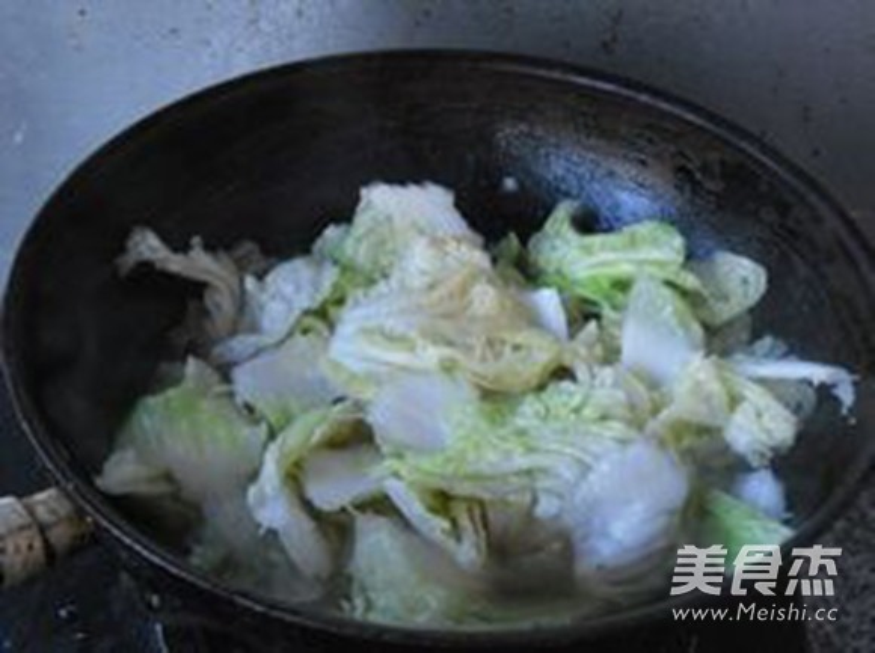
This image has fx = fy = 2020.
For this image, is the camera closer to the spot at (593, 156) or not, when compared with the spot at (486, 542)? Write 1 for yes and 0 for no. 0
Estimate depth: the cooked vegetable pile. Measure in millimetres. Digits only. 692
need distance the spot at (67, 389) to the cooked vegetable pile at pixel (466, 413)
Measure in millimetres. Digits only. 140
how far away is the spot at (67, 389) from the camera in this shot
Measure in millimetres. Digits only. 706
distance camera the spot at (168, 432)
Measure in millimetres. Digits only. 712
